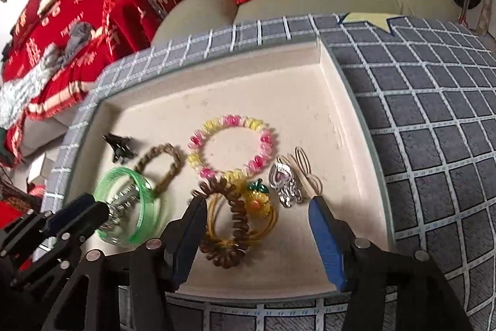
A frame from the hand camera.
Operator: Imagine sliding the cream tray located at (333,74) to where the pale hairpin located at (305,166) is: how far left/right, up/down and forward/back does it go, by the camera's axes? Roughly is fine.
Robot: left by 1 in; down by 3 in; back by 1 in
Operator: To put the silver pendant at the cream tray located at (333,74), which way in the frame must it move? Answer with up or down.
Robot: up
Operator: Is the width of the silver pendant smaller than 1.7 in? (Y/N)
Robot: Y
